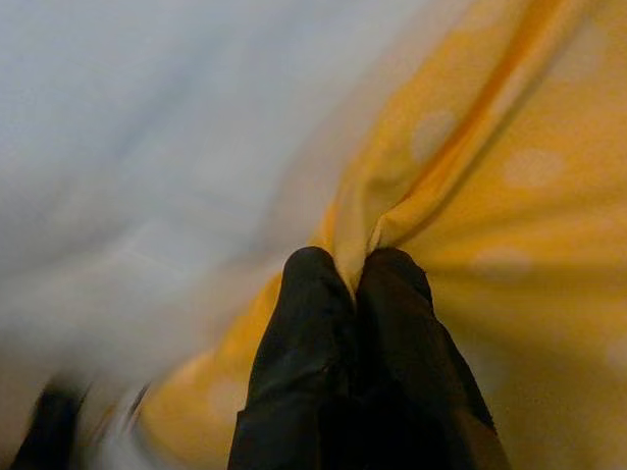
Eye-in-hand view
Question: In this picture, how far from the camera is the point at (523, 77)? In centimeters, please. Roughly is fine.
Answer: 8

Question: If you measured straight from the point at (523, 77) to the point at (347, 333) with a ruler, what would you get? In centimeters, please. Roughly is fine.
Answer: 6

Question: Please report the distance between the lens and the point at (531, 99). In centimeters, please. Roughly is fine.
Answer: 8

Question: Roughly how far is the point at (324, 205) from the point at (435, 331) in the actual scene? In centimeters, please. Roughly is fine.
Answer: 4

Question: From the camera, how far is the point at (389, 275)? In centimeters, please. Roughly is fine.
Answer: 8

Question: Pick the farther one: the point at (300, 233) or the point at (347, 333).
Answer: point at (300, 233)

